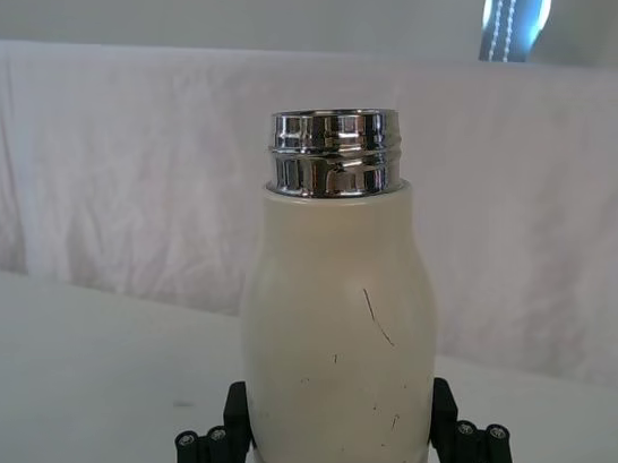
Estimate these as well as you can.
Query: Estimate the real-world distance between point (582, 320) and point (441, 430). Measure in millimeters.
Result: approximately 433 mm
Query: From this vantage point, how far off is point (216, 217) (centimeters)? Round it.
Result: approximately 59 cm
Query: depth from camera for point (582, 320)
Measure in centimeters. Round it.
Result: approximately 49 cm
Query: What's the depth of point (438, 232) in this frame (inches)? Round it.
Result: approximately 20 in
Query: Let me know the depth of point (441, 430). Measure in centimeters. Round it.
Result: approximately 15 cm
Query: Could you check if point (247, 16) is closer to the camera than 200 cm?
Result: yes
